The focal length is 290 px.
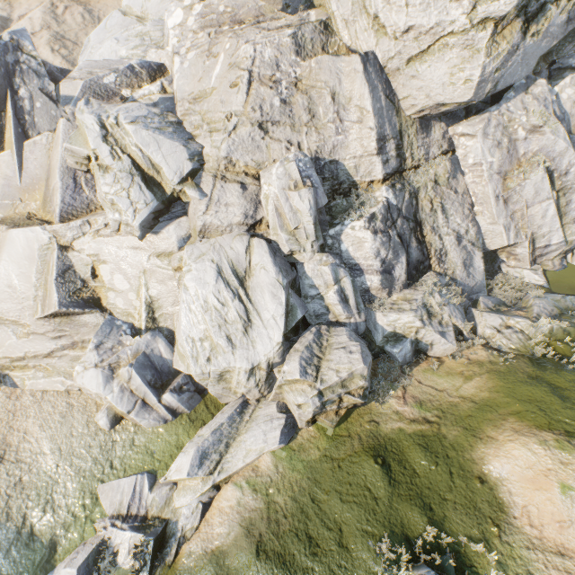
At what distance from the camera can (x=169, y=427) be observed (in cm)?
1179

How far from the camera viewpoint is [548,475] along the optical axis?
805 cm

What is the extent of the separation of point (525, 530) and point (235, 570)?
793 cm

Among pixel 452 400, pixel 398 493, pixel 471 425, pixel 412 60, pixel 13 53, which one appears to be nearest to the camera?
pixel 398 493

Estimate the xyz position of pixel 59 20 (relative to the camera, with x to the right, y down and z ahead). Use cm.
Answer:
(-1969, -2311, 2486)

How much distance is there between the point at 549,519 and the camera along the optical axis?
7.48 m

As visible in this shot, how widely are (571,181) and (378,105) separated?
31.2 feet

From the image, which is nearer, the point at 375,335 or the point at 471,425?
the point at 471,425

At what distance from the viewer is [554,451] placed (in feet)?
27.5

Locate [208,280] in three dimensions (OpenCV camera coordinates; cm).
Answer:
(-321, -28, 1174)

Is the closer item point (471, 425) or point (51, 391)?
point (471, 425)

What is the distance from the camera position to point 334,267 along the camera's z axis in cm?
1211

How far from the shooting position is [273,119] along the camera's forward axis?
12711 mm

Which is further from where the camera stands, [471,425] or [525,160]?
[525,160]

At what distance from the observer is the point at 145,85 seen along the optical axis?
14.1 metres

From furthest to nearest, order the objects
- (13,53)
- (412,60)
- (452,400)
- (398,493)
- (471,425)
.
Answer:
(13,53), (412,60), (452,400), (471,425), (398,493)

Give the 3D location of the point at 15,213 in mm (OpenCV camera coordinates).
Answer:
(-12518, -3414, 13242)

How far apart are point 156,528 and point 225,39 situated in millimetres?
19636

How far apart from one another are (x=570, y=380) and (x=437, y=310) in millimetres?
4612

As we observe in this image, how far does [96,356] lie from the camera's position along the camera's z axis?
1211 centimetres

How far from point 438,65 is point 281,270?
10.6m

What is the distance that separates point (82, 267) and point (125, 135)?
236 inches

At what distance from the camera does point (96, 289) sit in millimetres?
12820
